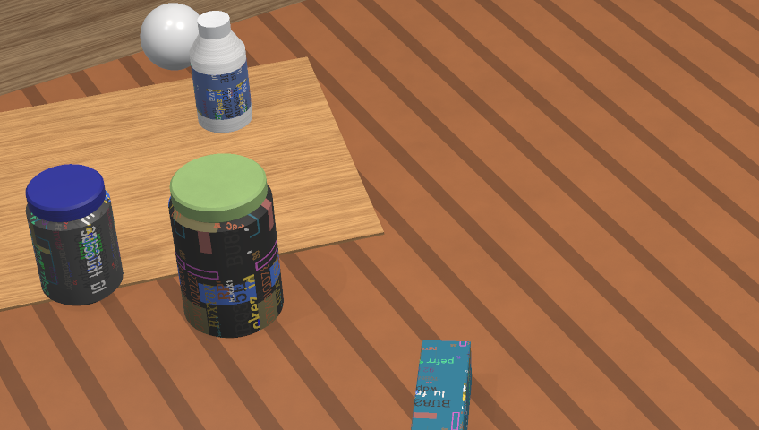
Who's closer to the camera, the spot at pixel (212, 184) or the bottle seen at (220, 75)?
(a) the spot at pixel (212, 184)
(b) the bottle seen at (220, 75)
a
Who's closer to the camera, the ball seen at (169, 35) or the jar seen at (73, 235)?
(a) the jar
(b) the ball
a
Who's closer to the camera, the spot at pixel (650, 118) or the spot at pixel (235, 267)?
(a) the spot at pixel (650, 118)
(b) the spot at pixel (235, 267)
b
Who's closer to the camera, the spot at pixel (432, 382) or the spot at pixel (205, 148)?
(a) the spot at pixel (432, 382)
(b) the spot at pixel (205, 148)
a
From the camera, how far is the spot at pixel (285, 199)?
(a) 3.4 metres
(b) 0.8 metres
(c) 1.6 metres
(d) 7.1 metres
c
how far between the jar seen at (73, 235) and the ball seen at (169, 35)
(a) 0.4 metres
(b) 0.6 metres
a
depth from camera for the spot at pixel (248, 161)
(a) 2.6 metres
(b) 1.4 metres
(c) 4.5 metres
b
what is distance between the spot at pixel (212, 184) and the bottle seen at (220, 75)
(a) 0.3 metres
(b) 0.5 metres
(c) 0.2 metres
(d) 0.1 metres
a
